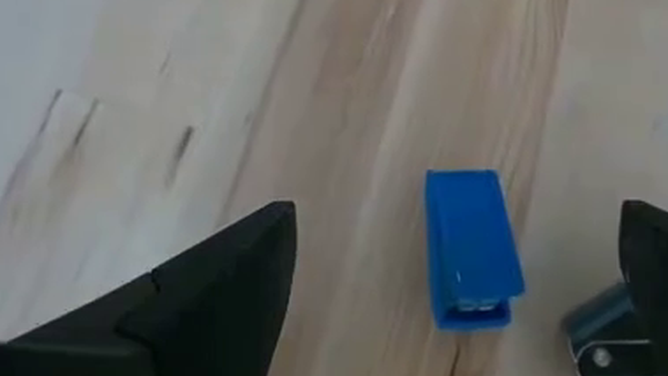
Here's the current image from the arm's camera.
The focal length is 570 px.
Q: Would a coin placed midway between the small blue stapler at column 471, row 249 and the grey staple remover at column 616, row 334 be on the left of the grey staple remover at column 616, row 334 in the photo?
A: yes
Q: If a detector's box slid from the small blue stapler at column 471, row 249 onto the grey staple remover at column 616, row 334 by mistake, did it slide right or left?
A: right
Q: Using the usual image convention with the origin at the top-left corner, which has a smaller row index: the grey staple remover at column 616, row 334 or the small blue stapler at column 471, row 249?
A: the small blue stapler
